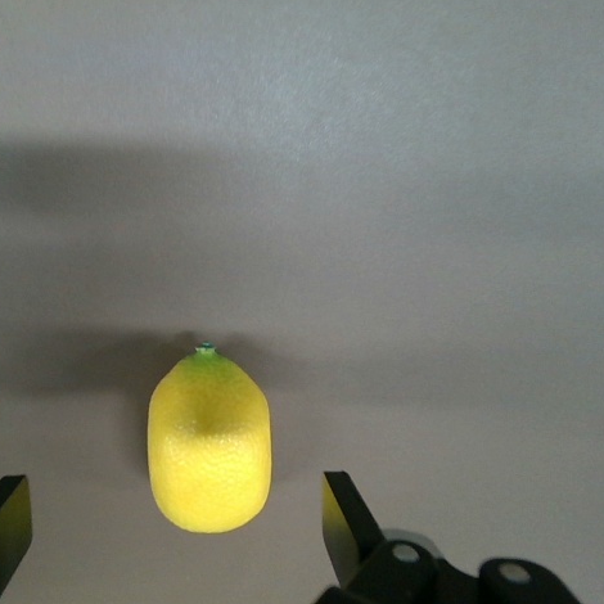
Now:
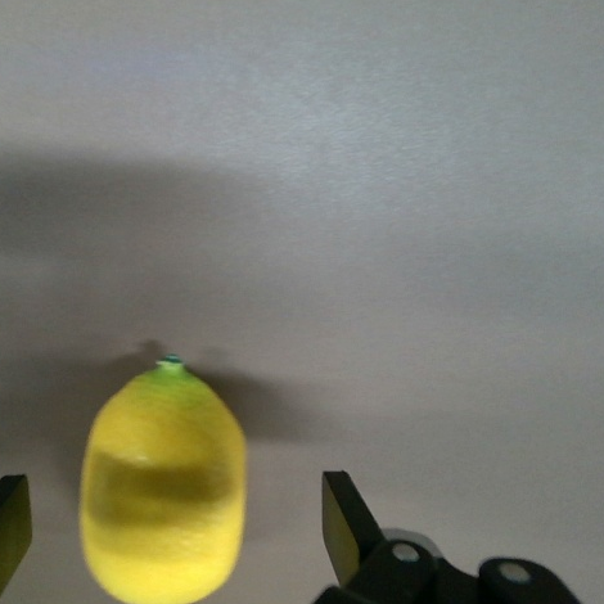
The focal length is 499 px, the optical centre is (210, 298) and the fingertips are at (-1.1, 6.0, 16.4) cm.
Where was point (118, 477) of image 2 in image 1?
[176, 439]
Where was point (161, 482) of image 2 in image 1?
[209, 438]
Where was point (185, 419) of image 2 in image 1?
[222, 390]
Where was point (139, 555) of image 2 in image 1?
[195, 500]
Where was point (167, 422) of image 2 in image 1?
[209, 393]
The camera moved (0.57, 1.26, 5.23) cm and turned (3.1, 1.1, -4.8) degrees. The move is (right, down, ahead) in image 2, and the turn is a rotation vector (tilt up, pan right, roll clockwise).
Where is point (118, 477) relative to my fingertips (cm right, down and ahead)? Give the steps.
Match in image 1: (176, 439)
Lens distortion: small
Without the rotation = (176, 439) rotated by (-3.1, -1.1, 4.8) degrees = (153, 465)
Parallax in x = 153 - 118 = 35 px
Pixels from centre = 153 - 210 = -57 px
Depth = (focal length · move right - pixels from centre · move ahead) / parallax = (499 · 0.57 - (-57) · 5.23) / 35 = (284.43 - (-298.11)) / 35 = 582.54 / 35 = 16.6 cm
Right of the camera = (x - centre x) · depth / focal length = (118 - 210) · 16.6 / 499 = -3.1 cm
Down from the camera = (y - centre y) · depth / focal length = (477 - 298) · 16.6 / 499 = 6.0 cm
Offset = (right, down, depth) - fingertips = (-3.1, 6.0, 16.6) - (-1.1, 6.0, 16.4) = (-2.0, 0.0, 0.2) cm
Between the fingers? yes
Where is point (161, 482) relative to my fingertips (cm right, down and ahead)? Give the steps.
Match in image 1: (209, 438)
Lens distortion: small
Without the rotation = (209, 438) rotated by (-3.1, -1.1, 4.8) degrees = (186, 467)
Parallax in x = 186 - 161 = 25 px
Pixels from centre = 186 - 210 = -24 px
Depth = (focal length · move right - pixels from centre · move ahead) / parallax = (499 · 0.57 - (-24) · 5.23) / 25 = (284.43 - (-125.52)) / 25 = 409.95 / 25 = 16.4 cm
Right of the camera = (x - centre x) · depth / focal length = (161 - 210) · 16.4 / 499 = -1.6 cm
Down from the camera = (y - centre y) · depth / focal length = (482 - 298) · 16.4 / 499 = 6.0 cm
Offset = (right, down, depth) - fingertips = (-1.6, 6.0, 16.4) - (-1.1, 6.0, 16.4) = (-0.5, 0.0, 0.0) cm
Between the fingers? yes
